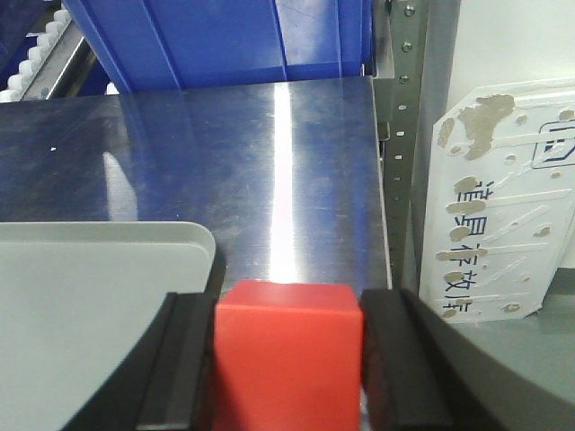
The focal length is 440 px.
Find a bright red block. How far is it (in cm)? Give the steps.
Location: (288, 350)
Endpoints: (214, 355), (360, 358)
Apparent size = √((360 - 214)² + (358 - 355)²) = 146 px
Real size ≈ 3.1 cm
Depth = focal length × real size / apparent size = 440 × 3.1 / 146 = 9.3 cm
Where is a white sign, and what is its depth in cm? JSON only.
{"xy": [503, 198], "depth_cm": 86.1}
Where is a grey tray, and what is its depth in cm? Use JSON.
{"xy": [89, 286], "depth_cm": 34.2}
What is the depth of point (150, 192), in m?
0.414
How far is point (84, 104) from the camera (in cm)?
54.8
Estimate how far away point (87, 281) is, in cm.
34.6
